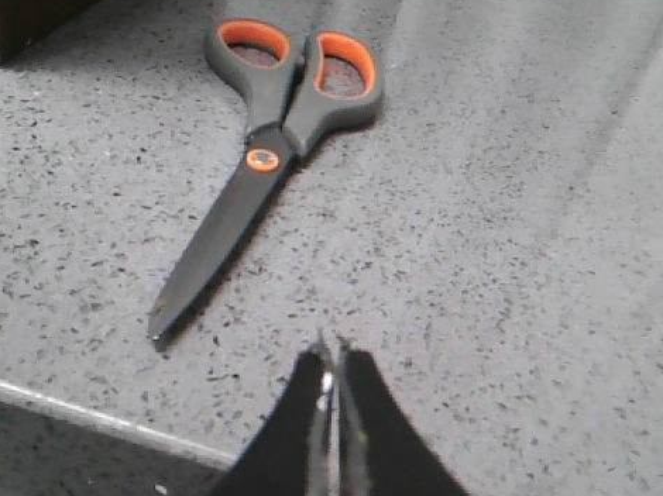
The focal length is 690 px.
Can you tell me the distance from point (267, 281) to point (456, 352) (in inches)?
2.20

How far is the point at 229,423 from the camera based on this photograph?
0.519ft

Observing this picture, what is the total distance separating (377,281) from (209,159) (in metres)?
0.074

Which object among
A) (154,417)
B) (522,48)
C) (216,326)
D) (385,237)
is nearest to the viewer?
(154,417)

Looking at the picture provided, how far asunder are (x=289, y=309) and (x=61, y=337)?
5.7cm

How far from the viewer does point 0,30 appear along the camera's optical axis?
9.32 inches

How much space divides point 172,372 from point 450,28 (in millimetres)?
286

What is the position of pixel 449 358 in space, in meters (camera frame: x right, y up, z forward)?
(0.032, -0.030, 0.188)

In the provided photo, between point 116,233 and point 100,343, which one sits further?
point 116,233

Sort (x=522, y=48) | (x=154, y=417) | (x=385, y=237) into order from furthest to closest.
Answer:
(x=522, y=48), (x=385, y=237), (x=154, y=417)

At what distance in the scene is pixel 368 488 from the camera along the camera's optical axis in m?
0.070

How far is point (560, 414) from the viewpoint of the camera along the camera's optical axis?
0.594 ft

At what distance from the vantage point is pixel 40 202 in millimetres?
198

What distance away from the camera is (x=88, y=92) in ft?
0.810

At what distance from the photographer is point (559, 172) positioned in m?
0.282

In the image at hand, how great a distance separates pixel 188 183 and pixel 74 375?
0.080m

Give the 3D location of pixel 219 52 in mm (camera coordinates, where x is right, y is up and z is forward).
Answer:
(-45, 79, 276)

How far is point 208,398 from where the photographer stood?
0.162m

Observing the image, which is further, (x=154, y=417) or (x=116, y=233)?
(x=116, y=233)

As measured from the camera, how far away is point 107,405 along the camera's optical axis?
0.507 ft

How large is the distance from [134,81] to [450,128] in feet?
0.424

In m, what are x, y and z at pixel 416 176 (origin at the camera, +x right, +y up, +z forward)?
(0.032, 0.027, 0.255)

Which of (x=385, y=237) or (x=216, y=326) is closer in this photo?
(x=216, y=326)
